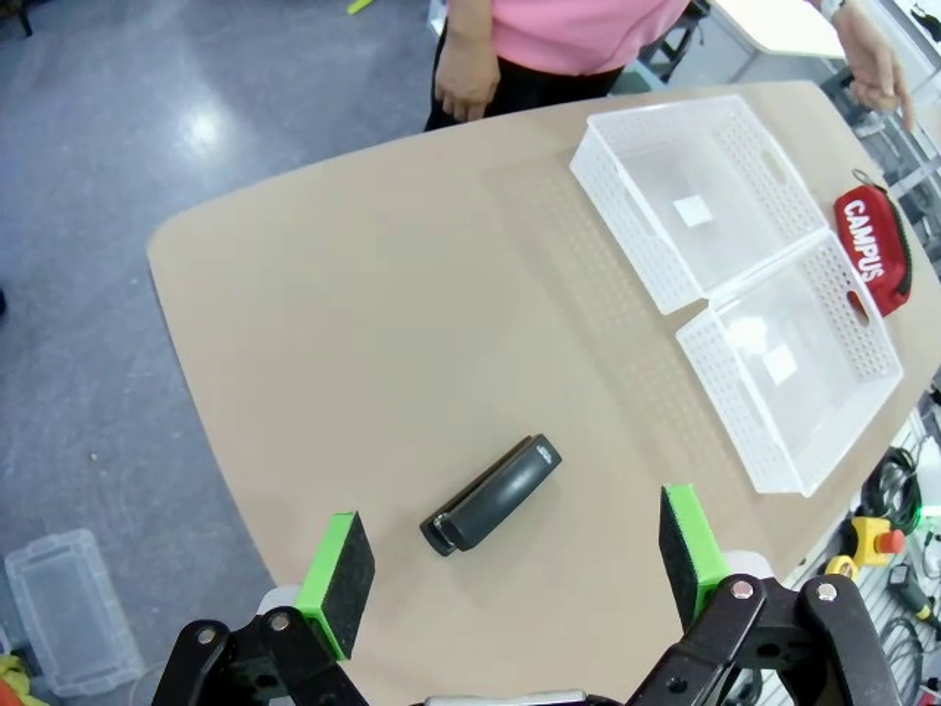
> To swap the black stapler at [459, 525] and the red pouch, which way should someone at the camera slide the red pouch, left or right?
left
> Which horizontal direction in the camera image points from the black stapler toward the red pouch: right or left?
right
